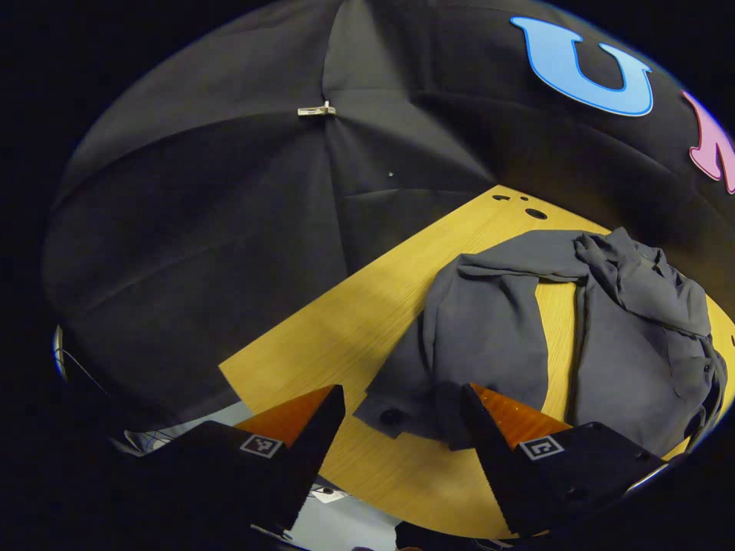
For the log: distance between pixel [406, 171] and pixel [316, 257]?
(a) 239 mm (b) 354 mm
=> b
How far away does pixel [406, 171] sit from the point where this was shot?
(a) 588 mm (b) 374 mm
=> a
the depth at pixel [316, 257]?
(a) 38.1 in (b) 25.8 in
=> b
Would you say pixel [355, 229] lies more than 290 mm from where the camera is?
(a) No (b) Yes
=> b
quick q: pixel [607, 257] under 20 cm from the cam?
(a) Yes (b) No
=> b
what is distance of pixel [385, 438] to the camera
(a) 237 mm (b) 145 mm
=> b
